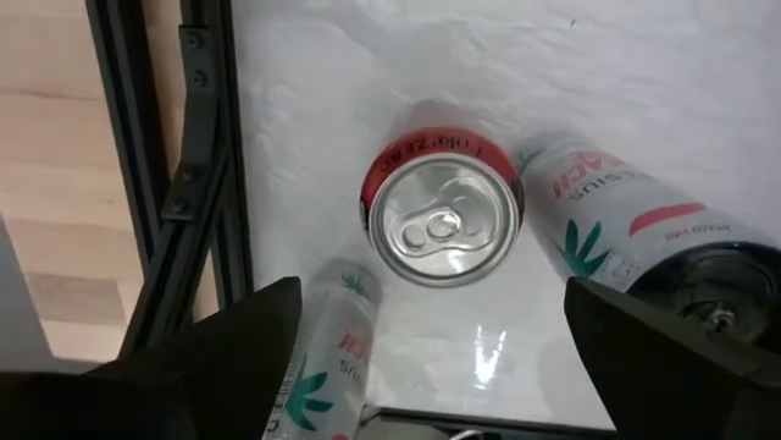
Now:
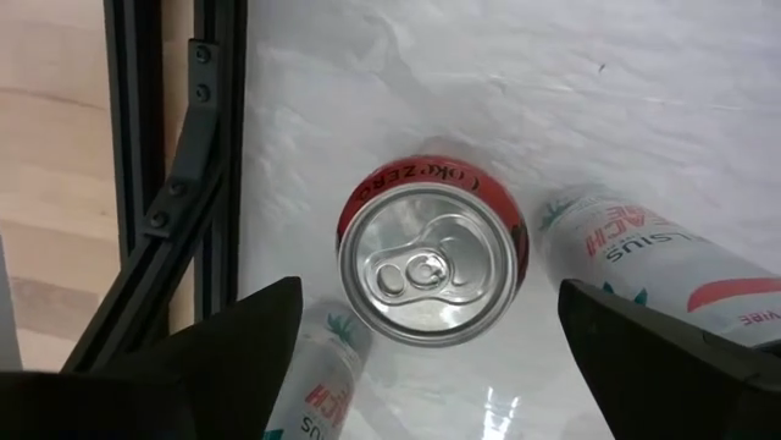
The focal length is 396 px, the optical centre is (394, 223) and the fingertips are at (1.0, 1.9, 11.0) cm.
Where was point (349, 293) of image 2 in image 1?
[379, 250]
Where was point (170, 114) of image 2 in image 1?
[163, 99]
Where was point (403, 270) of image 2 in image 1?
[424, 228]
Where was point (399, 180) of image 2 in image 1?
[415, 152]
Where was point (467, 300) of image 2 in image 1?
[478, 247]
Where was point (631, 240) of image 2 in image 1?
[590, 182]
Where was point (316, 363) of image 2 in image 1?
[339, 316]
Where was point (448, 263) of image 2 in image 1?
[461, 218]
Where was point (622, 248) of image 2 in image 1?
[583, 190]
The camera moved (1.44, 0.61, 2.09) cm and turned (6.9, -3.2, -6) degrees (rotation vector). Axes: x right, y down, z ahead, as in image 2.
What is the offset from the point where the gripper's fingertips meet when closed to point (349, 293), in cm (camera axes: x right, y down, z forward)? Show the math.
Match in image 1: (379, 250)
Lens distortion: small
With the camera's turn undone = (379, 250) rotated by (-6.9, 3.2, 6) degrees = (396, 298)
Parallax in x = 396 - 349 = 47 px
Pixels from centre = 396 - 394 = 2 px
Depth = (focal length * move right - pixels from centre * move ahead) / parallax = (396 * 1.44 - 2 * 2.09) / 47 = (570.24 - 4.18) / 47 = 566.06 / 47 = 12.0 cm
Right of the camera = (x - centre x) * depth / focal length = (349 - 394) * 12.0 / 396 = -1.4 cm
Down from the camera = (y - centre y) * depth / focal length = (293 - 223) * 12.0 / 396 = 2.1 cm
Offset = (right, down, depth) - fingertips = (-1.4, 2.1, 12.0) - (1.0, 1.9, 11.0) = (-2.4, 0.2, 1.0) cm
Is that point where the fingertips would close? maybe
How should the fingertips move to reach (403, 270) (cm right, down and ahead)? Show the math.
Match in image 1: (424, 228)
Lens distortion: small
With the camera's turn undone = (424, 228) rotated by (-6.9, 3.2, 6) degrees = (444, 280)
Parallax in x = 444 - 403 = 41 px
Pixels from centre = 444 - 394 = 50 px
Depth = (focal length * move right - pixels from centre * move ahead) / parallax = (396 * 1.44 - 50 * 2.09) / 41 = (570.24 - 104.5) / 41 = 465.74 / 41 = 11.4 cm
Right of the camera = (x - centre x) * depth / focal length = (403 - 394) * 11.4 / 396 = 0.3 cm
Down from the camera = (y - centre y) * depth / focal length = (270 - 223) * 11.4 / 396 = 1.4 cm
Offset = (right, down, depth) - fingertips = (0.3, 1.4, 11.4) - (1.0, 1.9, 11.0) = (-0.7, -0.5, 0.4) cm
Is that point where the fingertips would close? maybe
